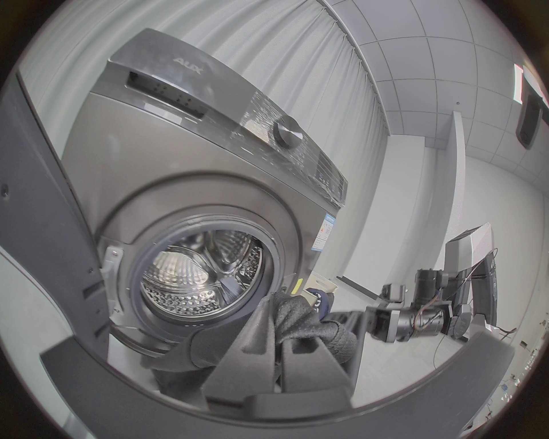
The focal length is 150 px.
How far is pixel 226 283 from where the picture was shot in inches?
22.18

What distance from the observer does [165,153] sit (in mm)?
147

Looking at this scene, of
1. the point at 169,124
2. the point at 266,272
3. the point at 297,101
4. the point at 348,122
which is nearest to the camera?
the point at 169,124

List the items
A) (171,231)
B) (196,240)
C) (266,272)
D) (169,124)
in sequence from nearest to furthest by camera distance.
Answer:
1. (169,124)
2. (171,231)
3. (266,272)
4. (196,240)

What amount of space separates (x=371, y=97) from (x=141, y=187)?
259.6 cm

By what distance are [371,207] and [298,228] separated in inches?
98.31

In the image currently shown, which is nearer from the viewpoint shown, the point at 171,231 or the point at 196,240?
the point at 171,231

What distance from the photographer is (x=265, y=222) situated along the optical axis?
28.9 centimetres

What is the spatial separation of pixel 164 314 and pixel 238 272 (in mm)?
389

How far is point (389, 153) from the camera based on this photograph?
2.140 meters

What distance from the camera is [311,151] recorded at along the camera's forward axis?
0.291 meters

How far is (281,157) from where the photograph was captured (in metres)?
0.244

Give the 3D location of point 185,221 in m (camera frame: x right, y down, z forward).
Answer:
(-0.126, 0.003, 0.192)

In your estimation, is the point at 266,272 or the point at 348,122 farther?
the point at 348,122

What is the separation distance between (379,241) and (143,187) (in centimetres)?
267.5

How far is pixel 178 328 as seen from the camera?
0.261m

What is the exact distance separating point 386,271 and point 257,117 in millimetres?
2611

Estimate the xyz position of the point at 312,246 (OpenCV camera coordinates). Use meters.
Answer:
(0.106, 0.075, 0.397)

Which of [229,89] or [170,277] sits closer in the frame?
[229,89]

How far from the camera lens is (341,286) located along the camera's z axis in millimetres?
2046

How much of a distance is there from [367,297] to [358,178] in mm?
1768

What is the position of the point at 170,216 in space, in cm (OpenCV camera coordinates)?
(-14.5, -0.4, 18.2)

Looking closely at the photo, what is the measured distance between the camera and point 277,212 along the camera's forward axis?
29.5cm
